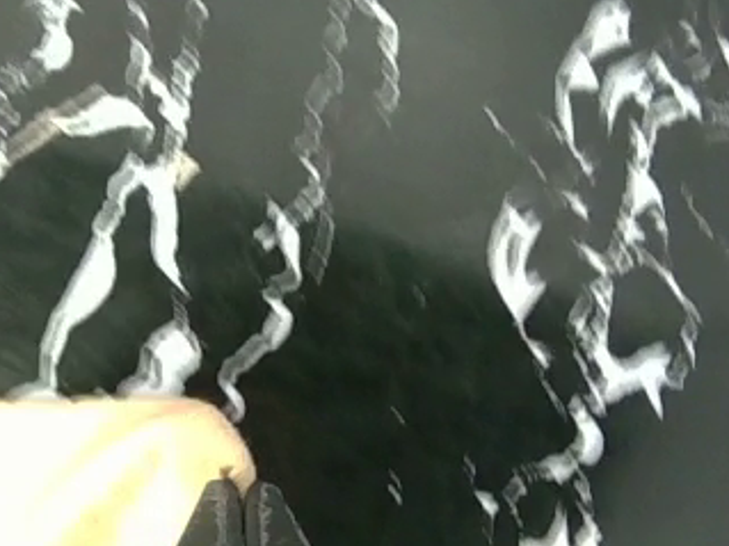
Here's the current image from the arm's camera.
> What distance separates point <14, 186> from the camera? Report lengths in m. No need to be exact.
0.22 m
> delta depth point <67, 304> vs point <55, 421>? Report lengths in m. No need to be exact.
0.03 m
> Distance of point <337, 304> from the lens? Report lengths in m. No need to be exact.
0.22 m
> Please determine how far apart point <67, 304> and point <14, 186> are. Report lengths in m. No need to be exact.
0.03 m
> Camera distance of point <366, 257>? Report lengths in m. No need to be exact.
0.22 m
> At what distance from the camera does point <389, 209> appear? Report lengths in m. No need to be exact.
0.23 m
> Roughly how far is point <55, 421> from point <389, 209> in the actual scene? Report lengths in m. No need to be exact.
0.10 m
